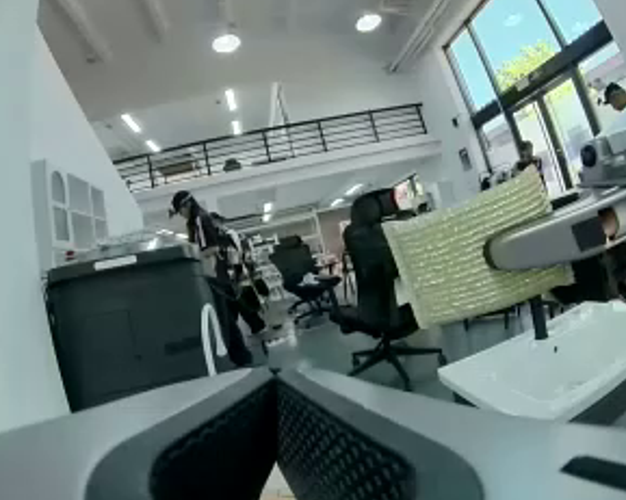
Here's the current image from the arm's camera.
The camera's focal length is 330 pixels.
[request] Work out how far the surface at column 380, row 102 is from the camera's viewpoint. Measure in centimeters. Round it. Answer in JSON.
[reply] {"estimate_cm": 677}
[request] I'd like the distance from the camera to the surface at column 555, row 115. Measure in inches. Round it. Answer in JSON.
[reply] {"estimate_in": 171}
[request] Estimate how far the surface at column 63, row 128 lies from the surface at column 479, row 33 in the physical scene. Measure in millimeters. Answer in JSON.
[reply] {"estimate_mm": 6862}
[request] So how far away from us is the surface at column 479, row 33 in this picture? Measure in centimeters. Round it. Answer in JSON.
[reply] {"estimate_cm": 509}
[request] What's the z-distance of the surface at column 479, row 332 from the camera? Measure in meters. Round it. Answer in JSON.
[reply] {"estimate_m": 2.31}
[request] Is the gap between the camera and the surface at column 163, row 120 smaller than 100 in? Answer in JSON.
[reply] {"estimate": false}
